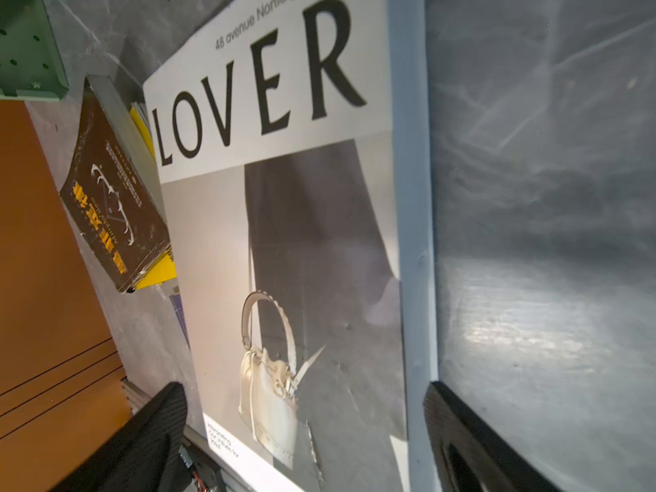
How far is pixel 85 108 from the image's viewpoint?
0.758ft

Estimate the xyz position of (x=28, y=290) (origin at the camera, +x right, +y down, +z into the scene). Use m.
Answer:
(-0.591, 0.083, 0.494)

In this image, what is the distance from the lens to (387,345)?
112 mm

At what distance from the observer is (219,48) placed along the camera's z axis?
0.125 meters

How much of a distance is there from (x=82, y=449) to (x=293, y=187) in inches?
33.46

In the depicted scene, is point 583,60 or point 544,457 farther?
point 544,457

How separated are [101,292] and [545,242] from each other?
69.0 centimetres

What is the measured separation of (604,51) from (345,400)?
0.499 ft

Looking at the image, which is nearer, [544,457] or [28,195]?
[544,457]

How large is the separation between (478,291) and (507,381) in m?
0.044

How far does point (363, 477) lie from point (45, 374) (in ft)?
2.393

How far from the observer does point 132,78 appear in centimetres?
24.5

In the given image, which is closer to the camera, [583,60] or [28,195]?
[583,60]

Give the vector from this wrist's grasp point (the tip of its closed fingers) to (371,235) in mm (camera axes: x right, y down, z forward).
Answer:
(25, -52, 10)

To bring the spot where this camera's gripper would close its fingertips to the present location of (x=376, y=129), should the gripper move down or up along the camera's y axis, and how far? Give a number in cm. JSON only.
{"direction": "up", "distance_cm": 8.5}

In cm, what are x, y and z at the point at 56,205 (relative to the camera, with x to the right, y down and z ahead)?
(-56.5, -7.9, 52.1)

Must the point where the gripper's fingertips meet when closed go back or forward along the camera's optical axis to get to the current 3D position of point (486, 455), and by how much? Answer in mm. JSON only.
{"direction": "back", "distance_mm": 27}

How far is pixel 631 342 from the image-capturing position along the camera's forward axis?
0.370 feet

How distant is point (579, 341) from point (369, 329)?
0.083m

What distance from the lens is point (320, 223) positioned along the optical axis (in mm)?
116

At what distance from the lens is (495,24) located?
0.105m

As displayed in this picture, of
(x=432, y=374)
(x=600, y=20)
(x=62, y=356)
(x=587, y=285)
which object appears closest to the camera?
(x=600, y=20)

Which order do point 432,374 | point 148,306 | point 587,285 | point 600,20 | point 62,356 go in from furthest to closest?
point 62,356
point 148,306
point 432,374
point 587,285
point 600,20

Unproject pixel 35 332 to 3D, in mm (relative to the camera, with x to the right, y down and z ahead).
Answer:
(-587, 162, 505)

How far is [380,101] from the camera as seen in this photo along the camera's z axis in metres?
0.092

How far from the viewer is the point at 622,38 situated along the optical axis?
0.300ft

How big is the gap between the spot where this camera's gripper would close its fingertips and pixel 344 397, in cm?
4.3
